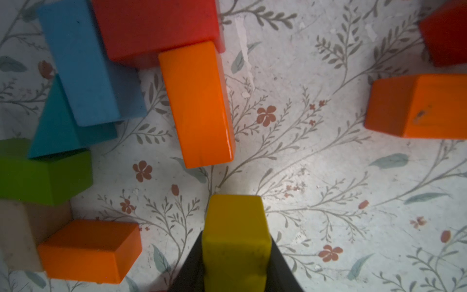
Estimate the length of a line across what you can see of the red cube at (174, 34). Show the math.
Real size ≈ 6.1 cm
Edge pixels: (101, 34), (222, 34)
Size in the image = 222 - 101 = 121 px
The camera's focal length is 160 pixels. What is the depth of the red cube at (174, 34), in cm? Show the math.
Depth = focal length × real size / size in the image = 160 × 6.1 / 121 = 8.1 cm
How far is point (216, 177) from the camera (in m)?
0.126
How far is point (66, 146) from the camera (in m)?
0.096
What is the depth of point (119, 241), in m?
0.124
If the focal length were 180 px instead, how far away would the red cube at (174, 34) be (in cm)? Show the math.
Depth = focal length × real size / size in the image = 180 × 6.1 / 121 = 9.1 cm
